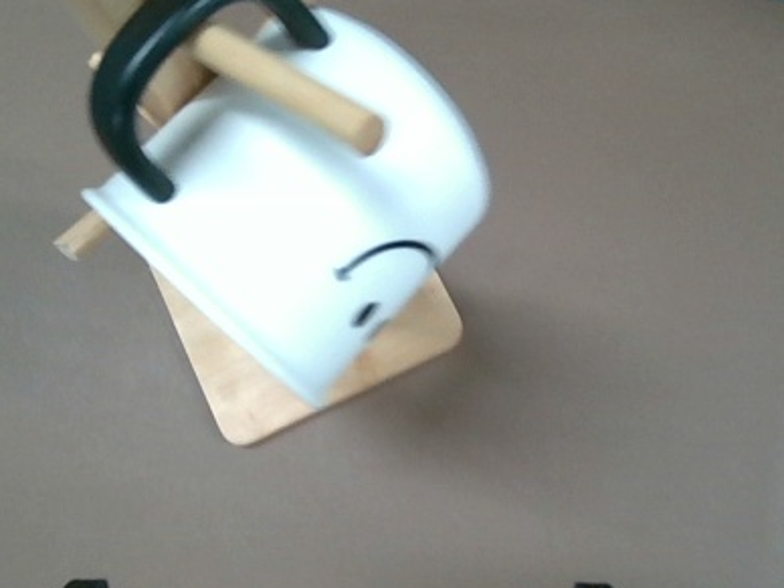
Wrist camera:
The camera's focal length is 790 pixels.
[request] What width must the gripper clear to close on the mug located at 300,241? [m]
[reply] 0.104 m.
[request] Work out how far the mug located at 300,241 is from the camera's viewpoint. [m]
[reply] 0.201 m.
